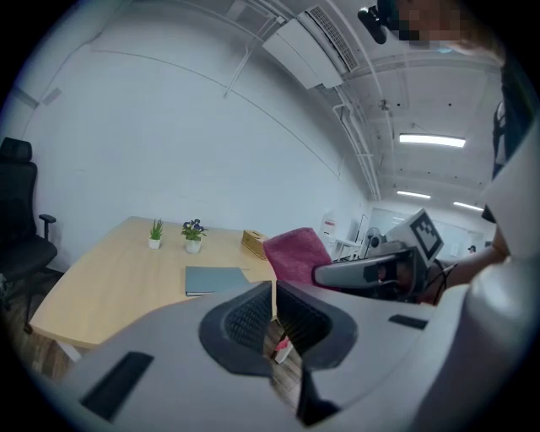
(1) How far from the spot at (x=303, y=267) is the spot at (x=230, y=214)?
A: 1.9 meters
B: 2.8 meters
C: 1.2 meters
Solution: C
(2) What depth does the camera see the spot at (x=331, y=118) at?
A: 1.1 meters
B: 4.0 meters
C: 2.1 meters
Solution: C
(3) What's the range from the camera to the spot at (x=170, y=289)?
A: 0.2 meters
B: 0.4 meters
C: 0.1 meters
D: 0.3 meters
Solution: D
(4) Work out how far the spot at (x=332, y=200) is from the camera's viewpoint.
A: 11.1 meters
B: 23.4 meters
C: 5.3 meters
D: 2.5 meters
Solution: D
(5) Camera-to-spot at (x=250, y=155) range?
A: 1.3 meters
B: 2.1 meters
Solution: A
